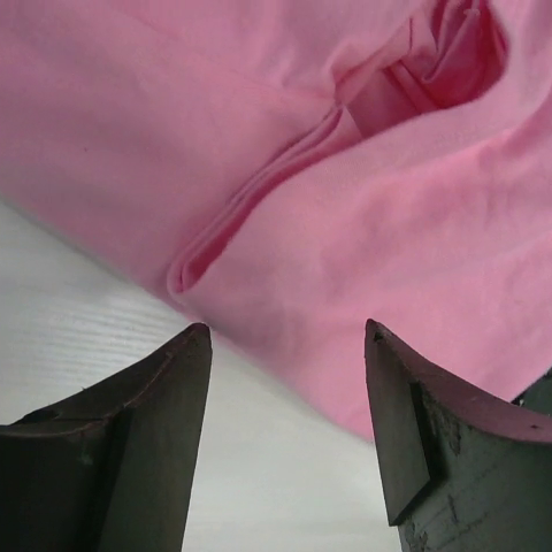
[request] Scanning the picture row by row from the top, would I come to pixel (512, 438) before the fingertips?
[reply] No.
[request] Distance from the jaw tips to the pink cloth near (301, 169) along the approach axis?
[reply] 5.0 cm.
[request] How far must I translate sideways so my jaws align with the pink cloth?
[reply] Right 0.5 cm.
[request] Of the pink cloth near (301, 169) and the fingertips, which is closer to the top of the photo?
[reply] The pink cloth near (301, 169).
